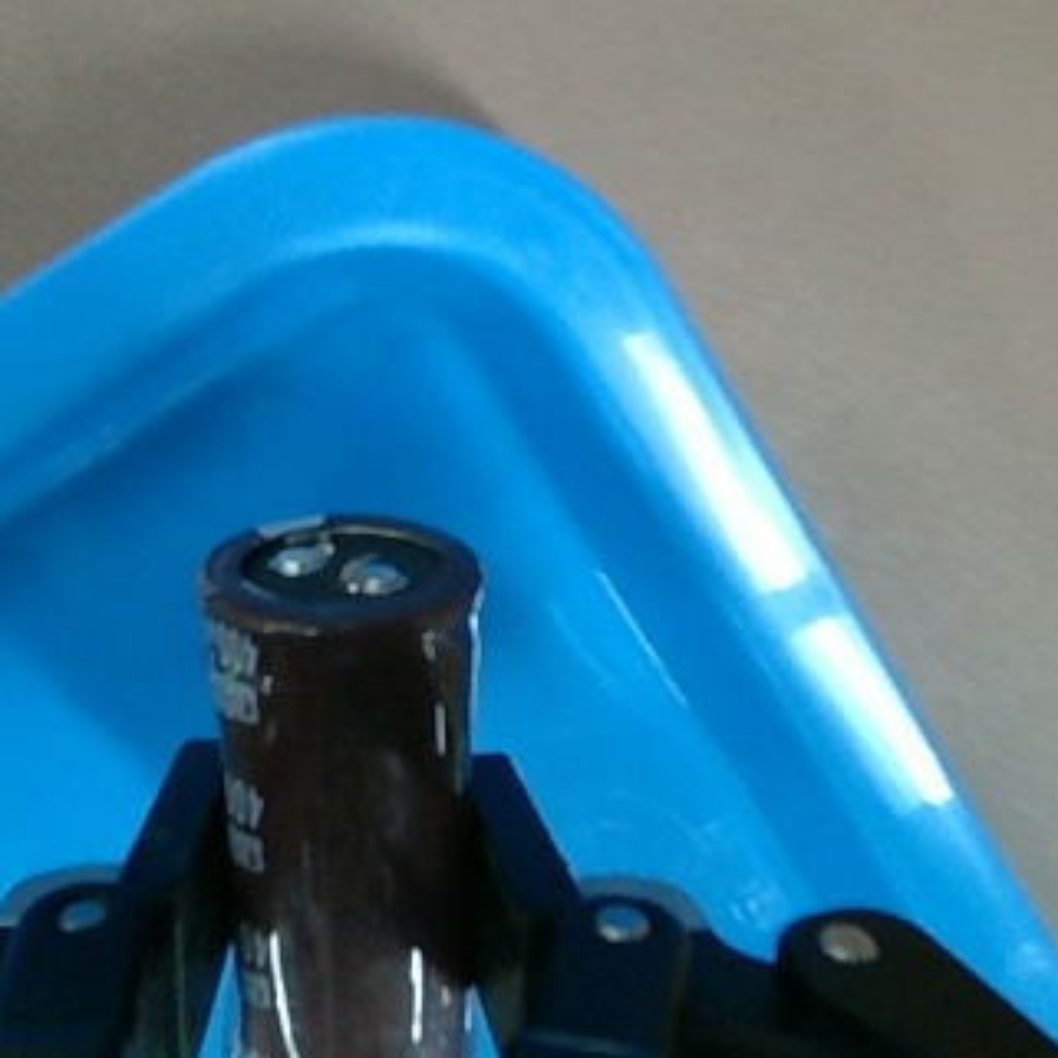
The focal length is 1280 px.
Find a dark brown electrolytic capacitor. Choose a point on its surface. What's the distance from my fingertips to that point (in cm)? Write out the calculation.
Where the fingertips would meet: at (352, 863), depth ~ 16.4 cm
Dark brown electrolytic capacitor: at (341, 812), depth ~ 12.6 cm
Forward = object depth - fingertip depth = 12.6 - 16.4 = -3.8 cm
Right of the fingertips ~ 0.1 cm
Down from the fingertips ~ -2.0 cm
Distance = sqrt(forward**2 + right**2 + down**2) = sqrt((-3.8)**2 + 0.1**2 + (-2.0)**2) = 4.3 cm
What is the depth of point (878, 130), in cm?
16.7
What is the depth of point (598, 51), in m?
0.161
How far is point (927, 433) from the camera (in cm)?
17.7
